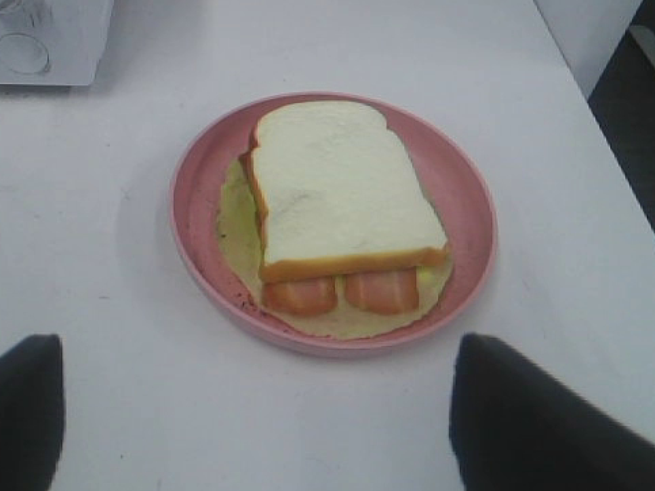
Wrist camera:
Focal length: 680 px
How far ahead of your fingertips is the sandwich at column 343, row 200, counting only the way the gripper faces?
approximately 27.0 centimeters
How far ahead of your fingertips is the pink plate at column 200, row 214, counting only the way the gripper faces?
approximately 30.7 centimeters
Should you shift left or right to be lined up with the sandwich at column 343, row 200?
right
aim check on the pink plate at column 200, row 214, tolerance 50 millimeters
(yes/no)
no
